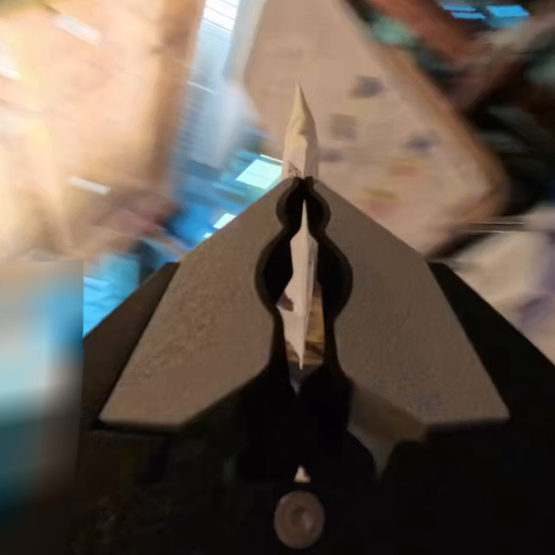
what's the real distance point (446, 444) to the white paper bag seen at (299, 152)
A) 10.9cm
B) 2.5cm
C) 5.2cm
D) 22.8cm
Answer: A
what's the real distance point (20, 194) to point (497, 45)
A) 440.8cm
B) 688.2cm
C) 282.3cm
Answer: A
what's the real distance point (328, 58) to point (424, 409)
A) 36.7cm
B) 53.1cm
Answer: B
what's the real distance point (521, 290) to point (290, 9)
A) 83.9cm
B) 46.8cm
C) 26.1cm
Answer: B
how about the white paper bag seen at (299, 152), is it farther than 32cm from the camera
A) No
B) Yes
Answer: A
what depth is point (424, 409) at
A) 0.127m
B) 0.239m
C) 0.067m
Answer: C
